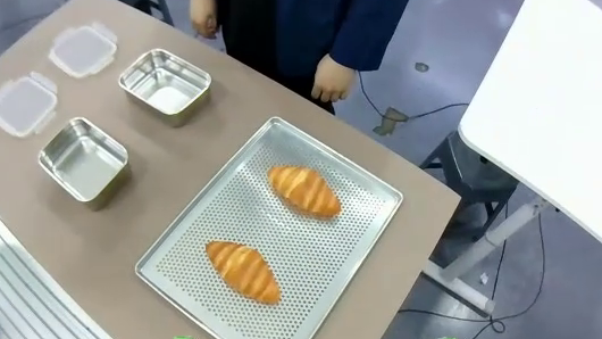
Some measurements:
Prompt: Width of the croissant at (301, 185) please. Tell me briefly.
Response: I'd estimate 2.8 inches.

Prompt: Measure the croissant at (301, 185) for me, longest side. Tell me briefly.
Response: Around 5.0 inches, longest side.

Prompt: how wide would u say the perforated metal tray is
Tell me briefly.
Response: About 12.1 inches across.

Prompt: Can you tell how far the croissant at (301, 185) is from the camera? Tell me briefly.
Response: Somewhere near 27.6 inches.

